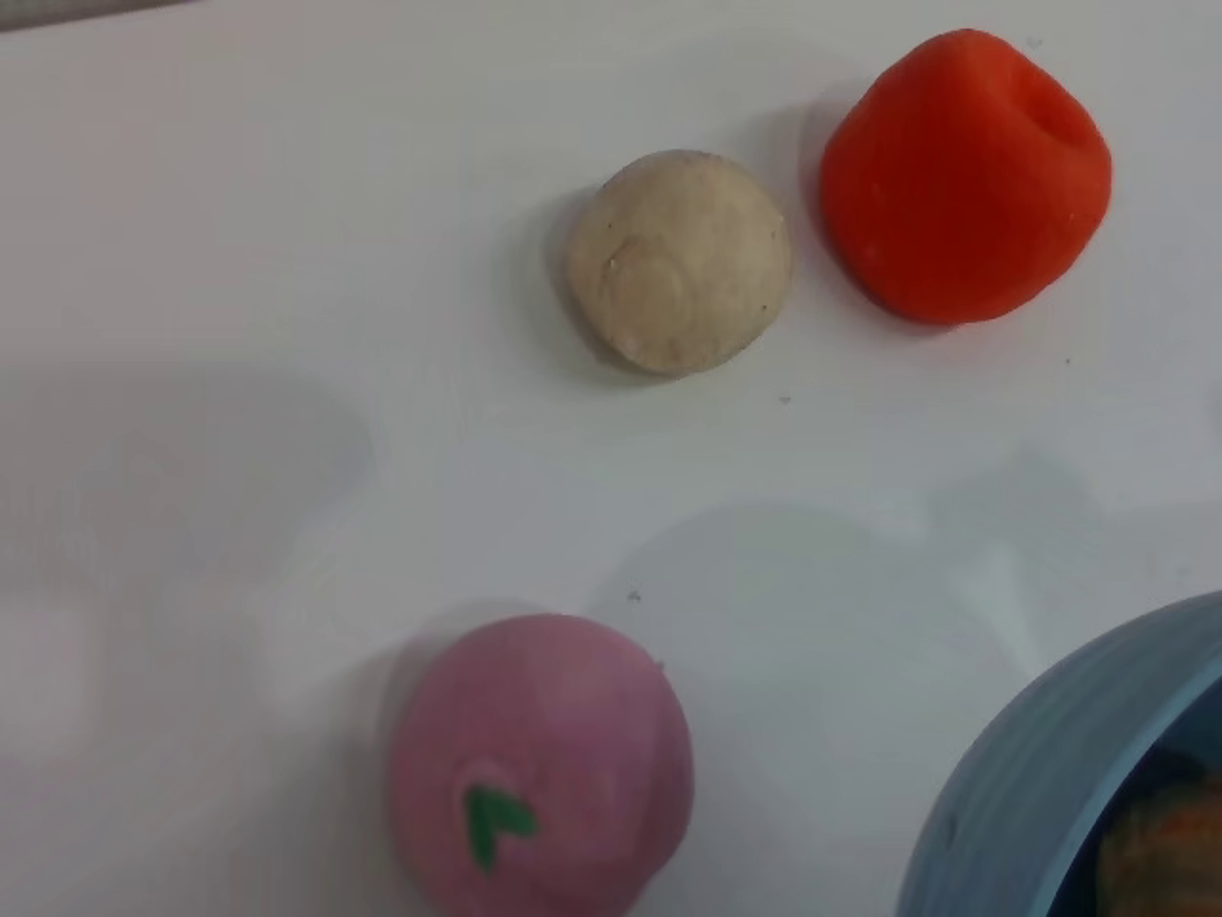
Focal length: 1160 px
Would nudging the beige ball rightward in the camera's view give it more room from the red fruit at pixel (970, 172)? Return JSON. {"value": "no"}
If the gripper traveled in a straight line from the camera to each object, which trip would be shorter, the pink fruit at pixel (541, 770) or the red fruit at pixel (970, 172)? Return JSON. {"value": "the pink fruit"}
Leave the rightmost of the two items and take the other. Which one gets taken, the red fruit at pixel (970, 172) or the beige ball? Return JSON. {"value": "the beige ball"}
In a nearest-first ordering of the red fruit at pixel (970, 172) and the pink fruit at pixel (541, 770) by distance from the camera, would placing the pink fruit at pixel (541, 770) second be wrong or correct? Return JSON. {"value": "wrong"}
